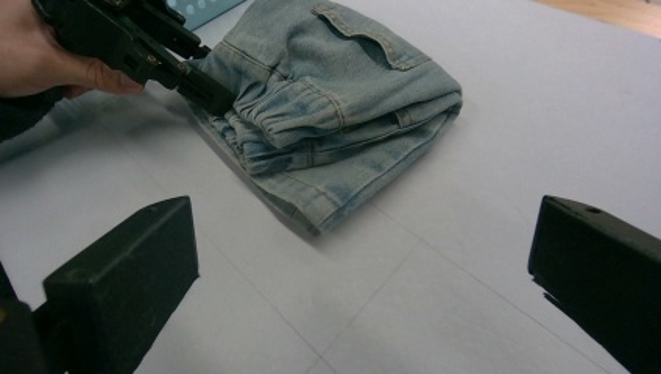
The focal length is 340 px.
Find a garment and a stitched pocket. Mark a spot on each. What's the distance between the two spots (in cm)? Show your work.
Garment: at (348, 102), depth ≈ 20.6 cm
Stitched pocket: at (359, 27), depth ≈ 25.7 cm
Difference across the image ≈ 7.1 cm
Depth difference = 25.7 − 20.6 = 5.1 cm
Straight-line distance = √(difference across the image² + depth difference²) = √(7.1² + 5.1²) = 8.7 cm
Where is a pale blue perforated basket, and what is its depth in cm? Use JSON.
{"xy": [200, 17], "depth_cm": 37.1}
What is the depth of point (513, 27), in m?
0.328
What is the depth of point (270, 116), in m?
0.211
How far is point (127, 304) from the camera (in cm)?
6.2
